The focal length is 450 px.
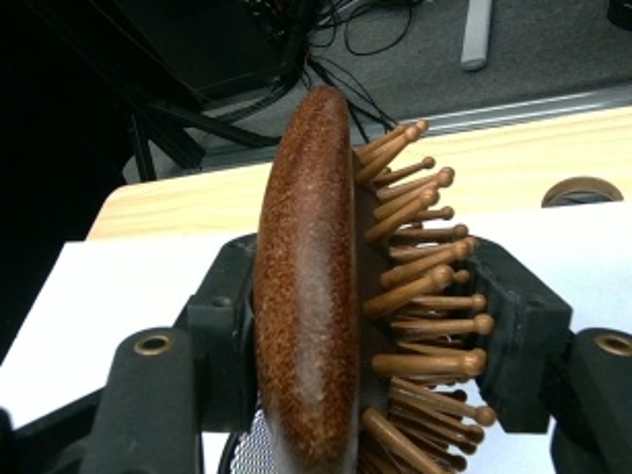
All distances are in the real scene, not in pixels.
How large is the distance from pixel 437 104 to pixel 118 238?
103.9cm

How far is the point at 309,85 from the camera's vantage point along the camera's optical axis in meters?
1.632

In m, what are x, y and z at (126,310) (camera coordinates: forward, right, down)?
(0.433, -0.183, 0.071)

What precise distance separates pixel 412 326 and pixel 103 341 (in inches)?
16.22

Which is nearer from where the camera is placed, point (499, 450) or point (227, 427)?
point (227, 427)

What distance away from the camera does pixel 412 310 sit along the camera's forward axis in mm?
88

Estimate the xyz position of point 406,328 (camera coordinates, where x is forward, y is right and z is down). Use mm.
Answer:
(87, 18, 18)

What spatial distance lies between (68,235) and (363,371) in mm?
1547

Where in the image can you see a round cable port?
(579, 190)

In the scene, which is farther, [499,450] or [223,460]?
[499,450]

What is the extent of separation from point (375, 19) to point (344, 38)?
12.9cm

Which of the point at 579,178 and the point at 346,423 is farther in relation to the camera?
the point at 579,178

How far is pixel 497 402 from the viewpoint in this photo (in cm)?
8.0

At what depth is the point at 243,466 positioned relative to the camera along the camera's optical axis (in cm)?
20.2

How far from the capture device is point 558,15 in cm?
126.0

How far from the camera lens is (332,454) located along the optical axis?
0.063 m

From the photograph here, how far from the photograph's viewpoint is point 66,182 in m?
1.404

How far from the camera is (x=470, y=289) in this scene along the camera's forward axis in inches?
3.60
